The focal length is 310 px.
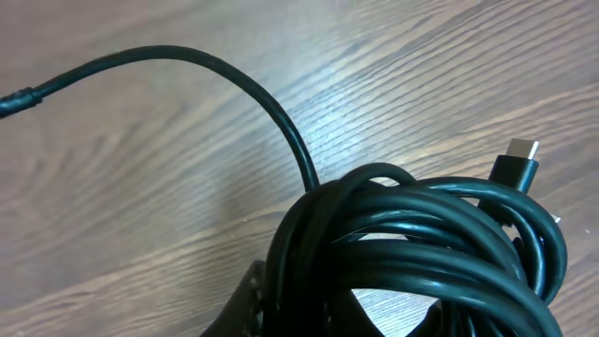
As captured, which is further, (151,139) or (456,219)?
(151,139)

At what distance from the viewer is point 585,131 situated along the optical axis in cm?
30.5

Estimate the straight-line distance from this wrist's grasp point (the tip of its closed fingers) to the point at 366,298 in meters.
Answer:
0.231

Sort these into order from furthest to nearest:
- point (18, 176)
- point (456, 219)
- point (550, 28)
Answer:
point (550, 28), point (18, 176), point (456, 219)

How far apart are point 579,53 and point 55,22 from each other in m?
0.515

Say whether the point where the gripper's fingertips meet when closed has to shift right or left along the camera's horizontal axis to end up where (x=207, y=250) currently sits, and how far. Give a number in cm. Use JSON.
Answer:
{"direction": "left", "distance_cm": 8.8}

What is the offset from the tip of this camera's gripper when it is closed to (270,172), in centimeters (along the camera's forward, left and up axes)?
(19.8, 2.7, 3.0)

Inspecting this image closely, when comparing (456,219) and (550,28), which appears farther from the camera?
(550,28)

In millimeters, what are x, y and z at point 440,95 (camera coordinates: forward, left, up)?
(299, -138, 73)

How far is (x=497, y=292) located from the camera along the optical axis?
0.067 meters

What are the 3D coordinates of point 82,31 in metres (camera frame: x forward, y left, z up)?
(0.286, 0.207, 0.131)

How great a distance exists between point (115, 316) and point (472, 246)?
1.074 ft

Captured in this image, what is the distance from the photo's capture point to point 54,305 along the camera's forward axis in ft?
0.935

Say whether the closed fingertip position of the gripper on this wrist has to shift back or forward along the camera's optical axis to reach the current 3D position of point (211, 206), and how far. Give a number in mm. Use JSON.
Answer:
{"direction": "forward", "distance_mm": 196}

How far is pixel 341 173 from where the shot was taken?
296 millimetres

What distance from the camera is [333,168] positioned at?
0.295 metres

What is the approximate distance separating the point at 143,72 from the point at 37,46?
0.101 metres

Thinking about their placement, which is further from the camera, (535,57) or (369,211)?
(535,57)

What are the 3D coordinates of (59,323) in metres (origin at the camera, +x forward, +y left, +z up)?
(0.285, 0.228, -0.146)

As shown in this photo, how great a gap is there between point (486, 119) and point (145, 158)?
0.335 m

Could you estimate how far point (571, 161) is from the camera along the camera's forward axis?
0.305 m

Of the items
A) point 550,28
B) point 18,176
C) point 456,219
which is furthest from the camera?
point 550,28

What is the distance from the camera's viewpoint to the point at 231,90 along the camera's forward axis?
11.48 inches

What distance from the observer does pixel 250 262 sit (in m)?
0.292

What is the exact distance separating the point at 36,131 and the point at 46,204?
7.0cm

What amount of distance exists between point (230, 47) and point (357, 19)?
0.127m

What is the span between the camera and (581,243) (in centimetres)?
30.5
